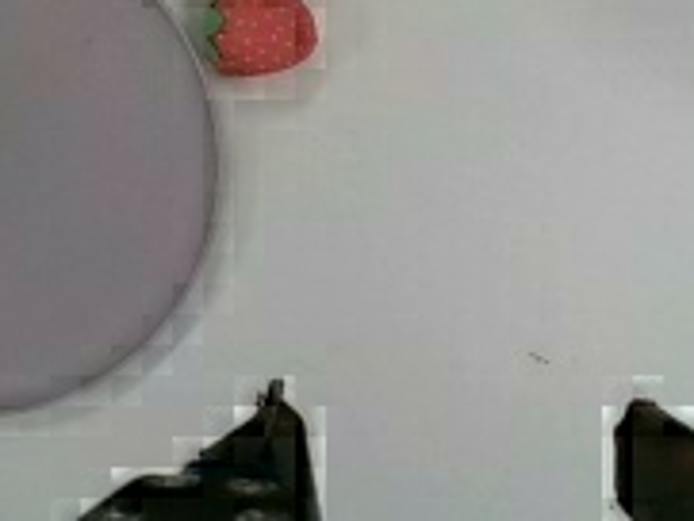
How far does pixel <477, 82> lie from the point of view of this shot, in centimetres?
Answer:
58.1
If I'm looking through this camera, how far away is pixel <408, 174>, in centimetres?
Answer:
57.5
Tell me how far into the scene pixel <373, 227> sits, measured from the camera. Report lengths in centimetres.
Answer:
57.1
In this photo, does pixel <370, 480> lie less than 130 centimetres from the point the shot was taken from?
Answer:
Yes.
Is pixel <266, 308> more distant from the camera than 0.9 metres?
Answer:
No.
